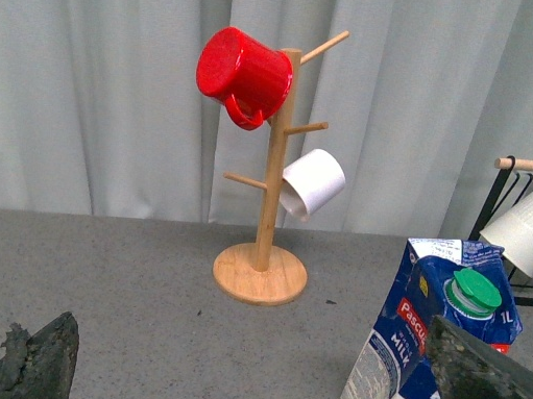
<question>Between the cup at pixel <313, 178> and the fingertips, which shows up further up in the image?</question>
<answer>The cup at pixel <313, 178>.</answer>
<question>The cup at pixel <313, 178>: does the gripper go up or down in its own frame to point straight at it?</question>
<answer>Down.</answer>
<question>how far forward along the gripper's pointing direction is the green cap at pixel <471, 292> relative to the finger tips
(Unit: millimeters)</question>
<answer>133 mm.</answer>
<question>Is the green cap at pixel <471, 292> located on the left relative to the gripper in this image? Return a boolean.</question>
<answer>False</answer>
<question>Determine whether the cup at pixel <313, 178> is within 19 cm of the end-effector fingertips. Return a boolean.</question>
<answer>False</answer>
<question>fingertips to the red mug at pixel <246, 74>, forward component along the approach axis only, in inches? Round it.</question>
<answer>13 in.</answer>
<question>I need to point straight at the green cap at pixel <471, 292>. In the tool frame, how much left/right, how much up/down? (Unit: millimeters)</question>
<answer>155 mm right, then 82 mm down.</answer>
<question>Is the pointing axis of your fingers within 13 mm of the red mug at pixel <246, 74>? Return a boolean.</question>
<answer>False</answer>
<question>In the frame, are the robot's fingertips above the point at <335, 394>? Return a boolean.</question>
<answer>True.</answer>
